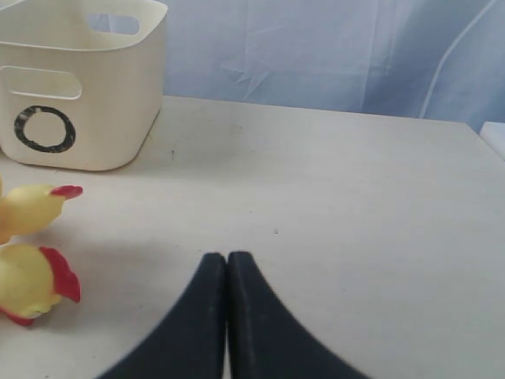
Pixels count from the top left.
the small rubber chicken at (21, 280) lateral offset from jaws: Left 138 millimeters.
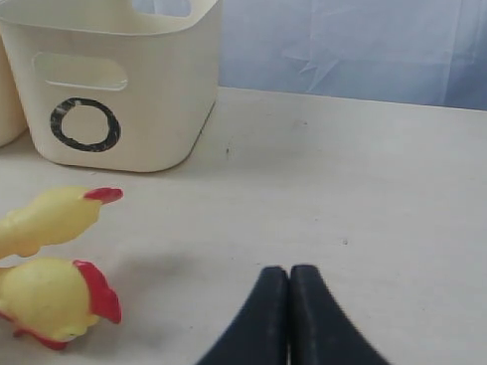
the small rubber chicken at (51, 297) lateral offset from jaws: Left 140 millimeters.
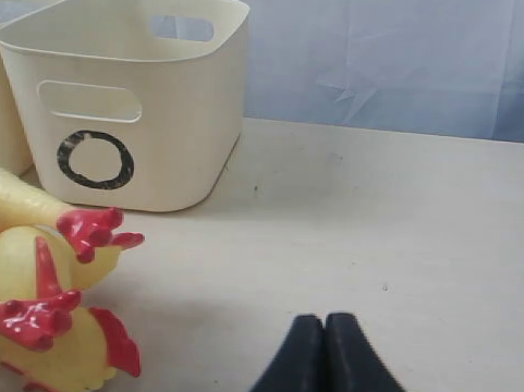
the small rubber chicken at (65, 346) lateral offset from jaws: Left 138 millimeters.
